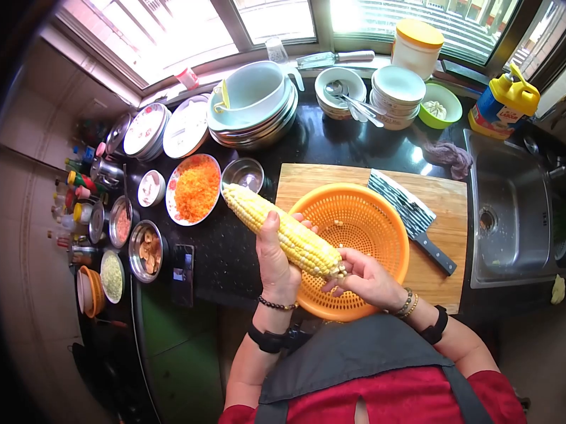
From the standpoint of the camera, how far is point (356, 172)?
1.446 ft

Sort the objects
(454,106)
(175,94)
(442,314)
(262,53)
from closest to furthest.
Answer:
1. (442,314)
2. (454,106)
3. (262,53)
4. (175,94)

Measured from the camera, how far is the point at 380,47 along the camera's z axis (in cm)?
39.4

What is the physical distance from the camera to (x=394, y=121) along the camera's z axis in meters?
0.391

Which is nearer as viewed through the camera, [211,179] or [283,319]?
[283,319]

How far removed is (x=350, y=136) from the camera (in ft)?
1.802

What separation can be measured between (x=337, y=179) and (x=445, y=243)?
27.9 cm

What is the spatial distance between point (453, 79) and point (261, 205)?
549mm

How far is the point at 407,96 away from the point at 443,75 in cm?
18.1

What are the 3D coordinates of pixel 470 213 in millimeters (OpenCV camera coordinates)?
(437, -3, 370)

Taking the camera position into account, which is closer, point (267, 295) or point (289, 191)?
point (267, 295)

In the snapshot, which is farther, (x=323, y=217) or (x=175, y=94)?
(x=175, y=94)

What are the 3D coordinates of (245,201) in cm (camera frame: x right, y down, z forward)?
(-5.3, -1.5, 30.3)

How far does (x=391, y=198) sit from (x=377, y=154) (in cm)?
19.7

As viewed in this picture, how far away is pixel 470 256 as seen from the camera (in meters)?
0.351

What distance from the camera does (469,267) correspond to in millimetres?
347

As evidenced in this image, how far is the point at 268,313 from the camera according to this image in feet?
0.902

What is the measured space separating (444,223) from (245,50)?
25.99 inches

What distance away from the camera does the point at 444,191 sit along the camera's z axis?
38.2 cm

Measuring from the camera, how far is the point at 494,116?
0.296m

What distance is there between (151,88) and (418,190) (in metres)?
0.899

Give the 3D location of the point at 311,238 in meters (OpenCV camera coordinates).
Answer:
(0.038, 0.035, 0.290)

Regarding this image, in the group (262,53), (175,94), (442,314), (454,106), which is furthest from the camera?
(175,94)
